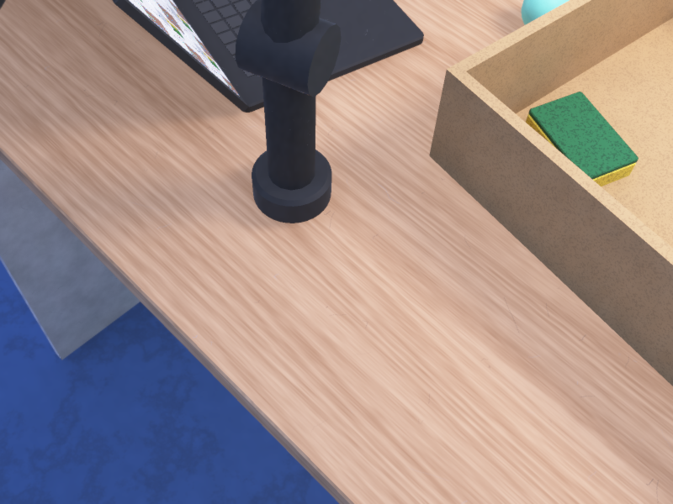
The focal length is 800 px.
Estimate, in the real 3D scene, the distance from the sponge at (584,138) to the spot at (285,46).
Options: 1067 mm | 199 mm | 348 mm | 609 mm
348 mm
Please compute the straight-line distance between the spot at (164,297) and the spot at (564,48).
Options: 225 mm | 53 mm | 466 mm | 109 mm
466 mm
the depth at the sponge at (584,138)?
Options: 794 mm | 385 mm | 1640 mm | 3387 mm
794 mm
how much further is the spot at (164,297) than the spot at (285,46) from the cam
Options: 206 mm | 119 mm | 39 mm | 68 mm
119 mm
